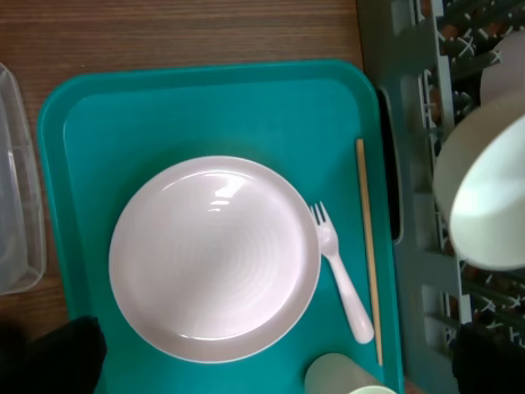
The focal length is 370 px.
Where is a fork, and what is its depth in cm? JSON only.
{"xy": [361, 325], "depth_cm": 37.8}
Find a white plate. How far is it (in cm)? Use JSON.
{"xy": [217, 257], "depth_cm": 34.4}
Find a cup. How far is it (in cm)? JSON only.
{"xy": [340, 386], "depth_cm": 31.0}
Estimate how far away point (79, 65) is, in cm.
31.2
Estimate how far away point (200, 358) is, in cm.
32.9
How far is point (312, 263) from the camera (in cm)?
35.2
